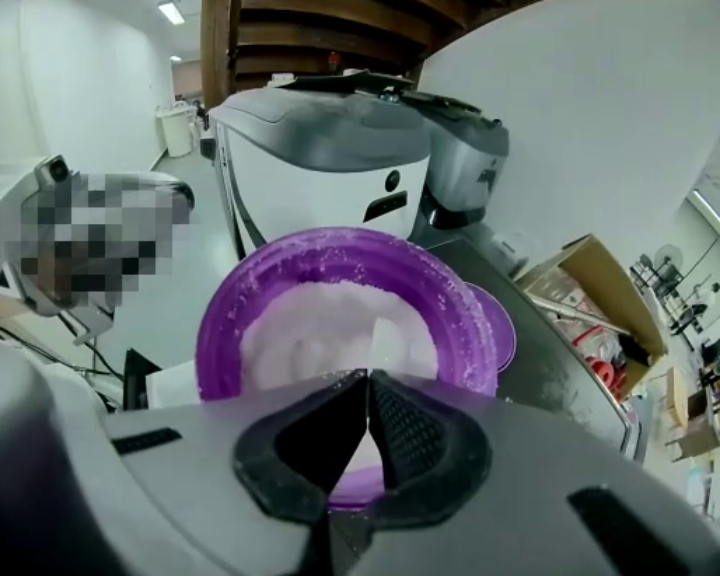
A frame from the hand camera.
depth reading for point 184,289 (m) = 1.264
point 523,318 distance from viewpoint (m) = 0.329
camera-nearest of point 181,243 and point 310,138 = point 310,138
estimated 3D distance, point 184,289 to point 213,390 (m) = 1.623
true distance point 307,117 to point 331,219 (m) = 0.199
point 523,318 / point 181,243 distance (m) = 2.243
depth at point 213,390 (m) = 0.115
